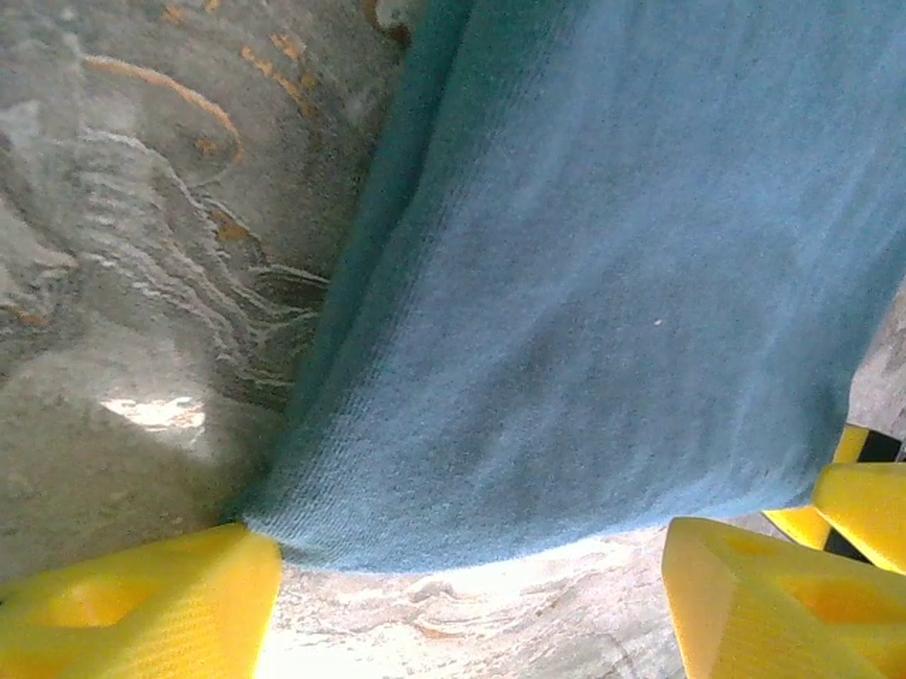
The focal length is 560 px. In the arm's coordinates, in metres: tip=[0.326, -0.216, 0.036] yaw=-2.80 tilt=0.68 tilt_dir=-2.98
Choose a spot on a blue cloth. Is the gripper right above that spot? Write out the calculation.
Blue cloth: pixel (617, 279)
Spot straight below the gripper: (440, 520)
Error right in the picture ≈ 0.042 m
Error up in the picture ≈ 0.034 m
Picture right, in the arm's axes = (cos(yaw), sin(yaw)) = (cos(-2.80), sin(-2.80)) = (-0.942, -0.335)
Picture up, in the arm's axes = (-sin(yaw), cos(yaw)) = (0.335, -0.942)
Move = error right × picture right + error up × picture up = 0.042 × (-0.942, -0.335) + 0.034 × (0.335, -0.942) = (-0.028, -0.046) m
Target = tip + move = (0.326, -0.216) + (-0.028, -0.046) = (0.298, -0.262) m
Distance to move = √((-0.028)² + (-0.046)²) = 0.054 m
Lined up (within 0.02 m)? 0.054 ≥ 0.02, so no
